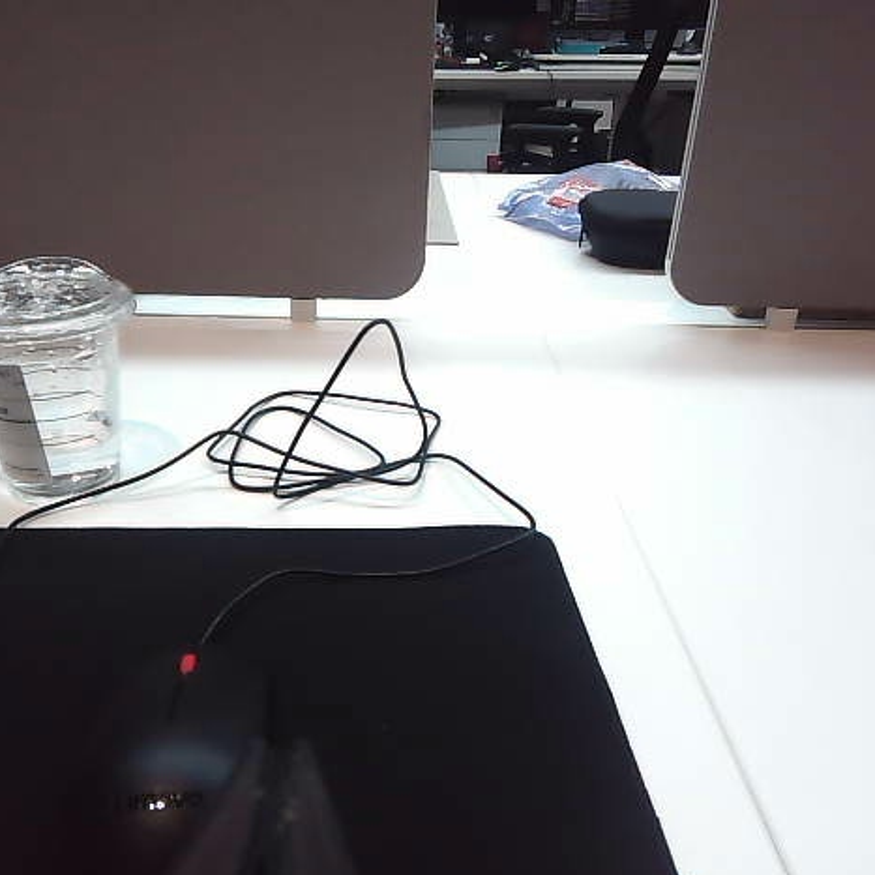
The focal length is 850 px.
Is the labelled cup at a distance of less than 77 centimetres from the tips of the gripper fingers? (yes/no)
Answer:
yes
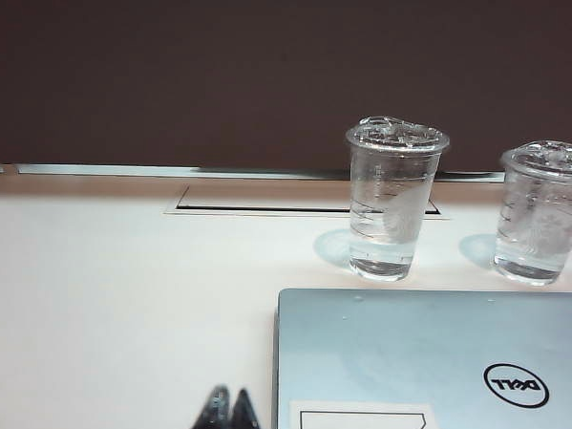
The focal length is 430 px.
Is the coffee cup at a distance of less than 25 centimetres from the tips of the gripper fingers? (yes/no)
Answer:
no
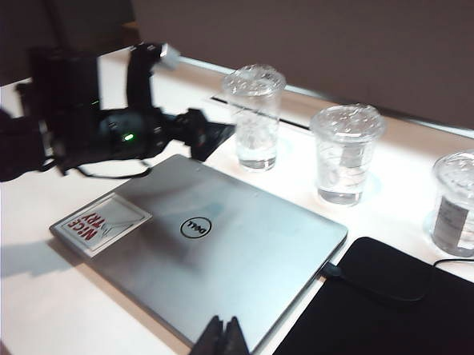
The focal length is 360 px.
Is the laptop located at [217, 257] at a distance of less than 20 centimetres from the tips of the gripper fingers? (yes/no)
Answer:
no
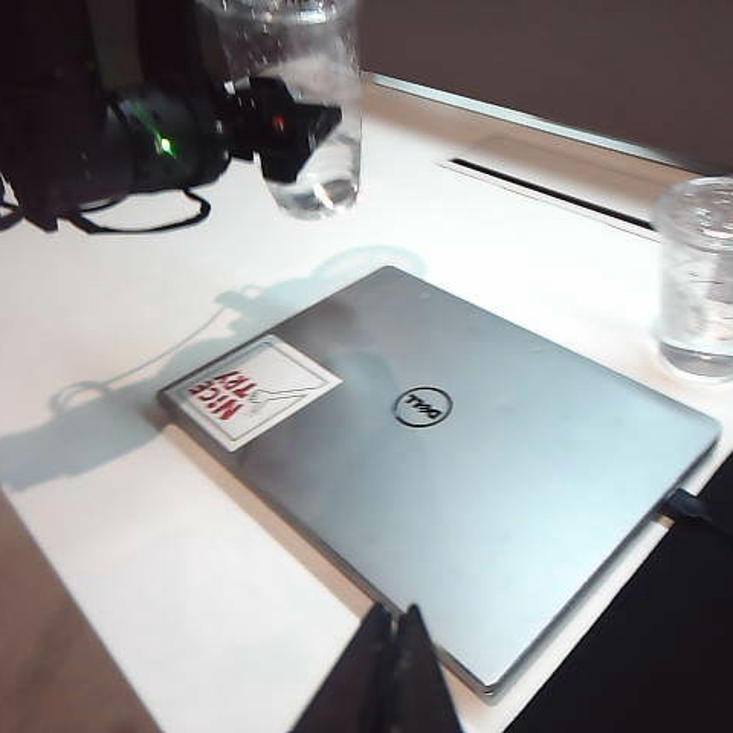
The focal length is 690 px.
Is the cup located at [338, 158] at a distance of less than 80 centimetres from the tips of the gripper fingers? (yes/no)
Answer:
yes
